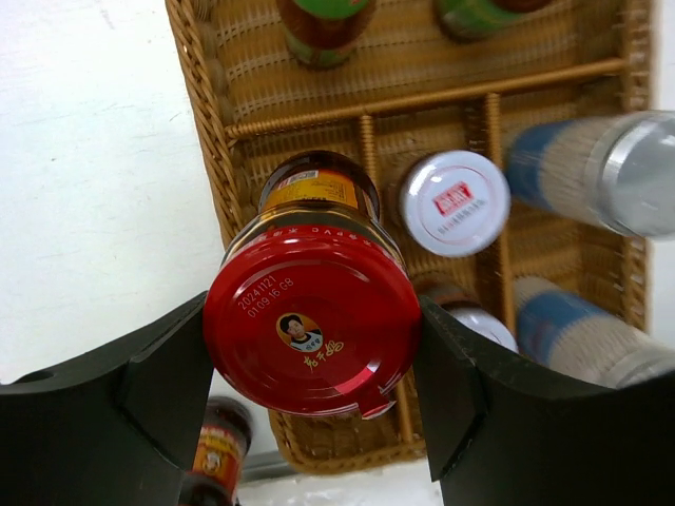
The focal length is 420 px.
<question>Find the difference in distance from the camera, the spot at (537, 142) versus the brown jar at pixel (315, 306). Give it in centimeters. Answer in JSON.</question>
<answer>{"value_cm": 13.3}</answer>
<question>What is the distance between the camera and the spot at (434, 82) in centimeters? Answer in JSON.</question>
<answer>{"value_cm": 31.1}</answer>
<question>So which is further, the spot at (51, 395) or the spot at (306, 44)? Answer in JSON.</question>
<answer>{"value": "spot at (306, 44)"}</answer>
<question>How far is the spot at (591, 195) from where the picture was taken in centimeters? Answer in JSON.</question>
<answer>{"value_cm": 19.8}</answer>
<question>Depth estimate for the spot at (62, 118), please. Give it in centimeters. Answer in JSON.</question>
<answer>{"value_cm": 30.9}</answer>
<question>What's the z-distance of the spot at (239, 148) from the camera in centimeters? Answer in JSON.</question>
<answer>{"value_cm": 29.9}</answer>
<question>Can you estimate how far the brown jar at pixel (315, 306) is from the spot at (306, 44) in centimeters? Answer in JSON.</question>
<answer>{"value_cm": 16.7}</answer>
